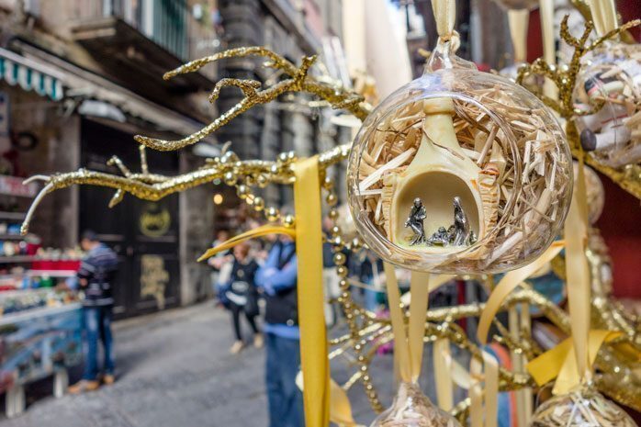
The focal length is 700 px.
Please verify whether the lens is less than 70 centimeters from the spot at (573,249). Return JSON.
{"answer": true}
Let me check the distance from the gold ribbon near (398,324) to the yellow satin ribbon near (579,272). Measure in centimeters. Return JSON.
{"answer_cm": 10.4}
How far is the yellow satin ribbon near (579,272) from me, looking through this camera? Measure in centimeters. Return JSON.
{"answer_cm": 38.3}
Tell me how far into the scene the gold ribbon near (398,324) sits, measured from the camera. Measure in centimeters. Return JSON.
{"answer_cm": 38.2}
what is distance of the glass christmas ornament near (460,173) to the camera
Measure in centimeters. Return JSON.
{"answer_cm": 29.3}
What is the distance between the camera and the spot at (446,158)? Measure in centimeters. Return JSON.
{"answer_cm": 29.4}
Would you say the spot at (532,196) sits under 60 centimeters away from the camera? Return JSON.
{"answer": true}
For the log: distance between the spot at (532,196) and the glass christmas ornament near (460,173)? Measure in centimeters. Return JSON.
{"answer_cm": 3.1}
